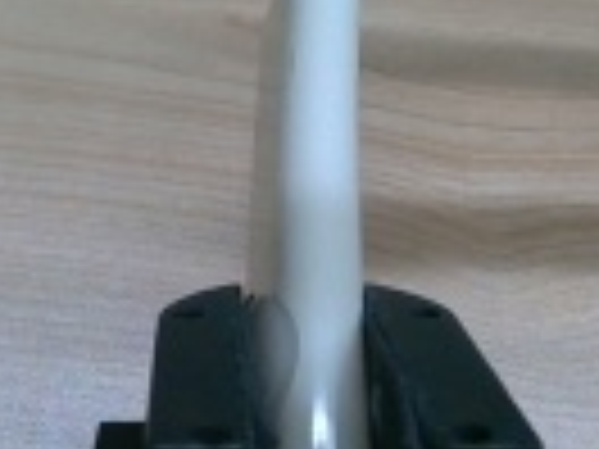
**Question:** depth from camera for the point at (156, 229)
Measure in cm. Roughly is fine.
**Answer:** Approx. 17 cm

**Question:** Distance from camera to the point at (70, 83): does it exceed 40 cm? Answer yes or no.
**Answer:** No

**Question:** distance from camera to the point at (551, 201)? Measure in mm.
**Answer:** Approx. 187 mm

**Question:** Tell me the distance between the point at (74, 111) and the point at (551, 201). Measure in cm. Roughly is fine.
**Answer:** Approx. 9 cm

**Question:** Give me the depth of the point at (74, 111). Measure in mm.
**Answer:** Approx. 184 mm

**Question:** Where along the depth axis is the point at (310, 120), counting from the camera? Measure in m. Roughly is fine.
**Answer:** Approx. 0.13 m

